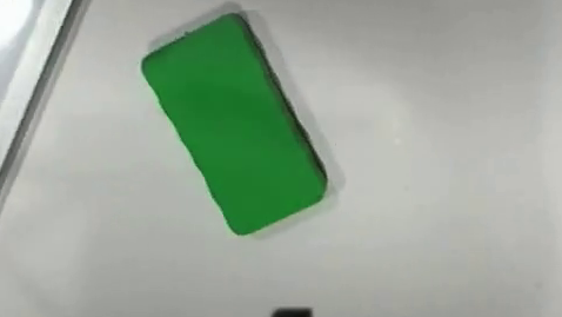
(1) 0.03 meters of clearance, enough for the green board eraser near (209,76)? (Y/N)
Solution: N.
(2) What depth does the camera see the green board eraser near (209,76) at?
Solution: 42.7 centimeters.
